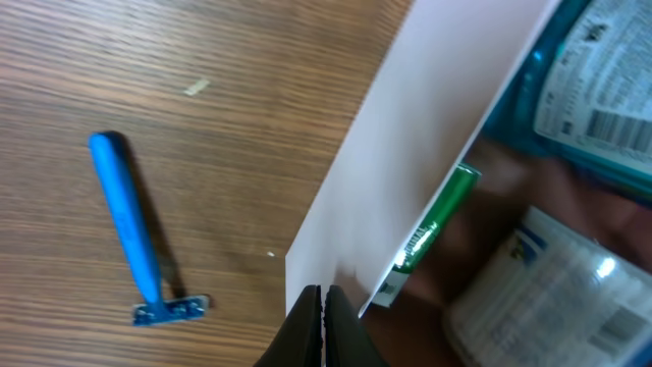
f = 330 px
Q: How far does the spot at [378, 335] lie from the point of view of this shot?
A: 210 mm
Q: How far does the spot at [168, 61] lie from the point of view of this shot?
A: 149 mm
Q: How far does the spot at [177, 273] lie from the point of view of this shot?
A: 192 mm
